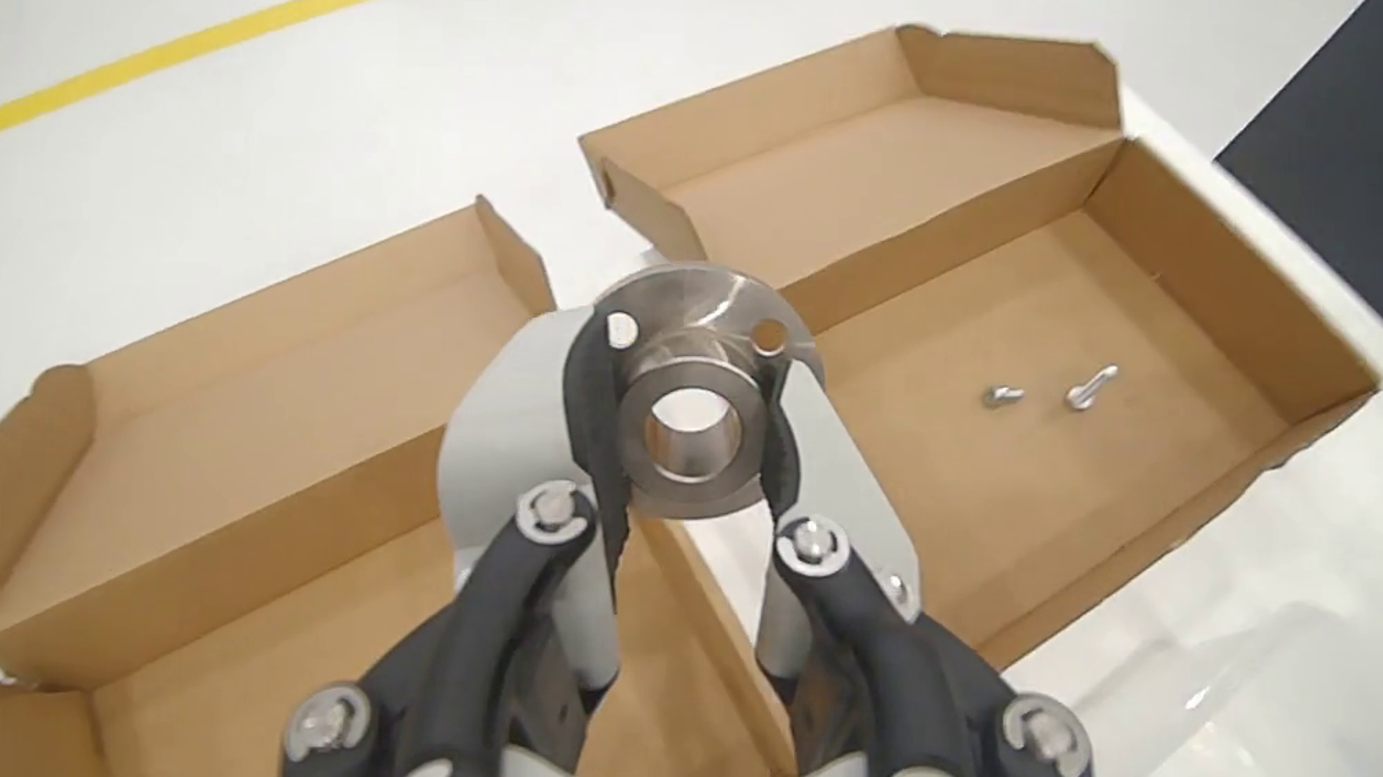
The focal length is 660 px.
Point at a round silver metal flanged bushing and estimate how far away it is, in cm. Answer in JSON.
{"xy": [702, 340], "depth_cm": 12.8}
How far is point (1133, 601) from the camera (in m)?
0.363
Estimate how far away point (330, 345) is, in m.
0.454
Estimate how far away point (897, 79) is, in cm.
58.2
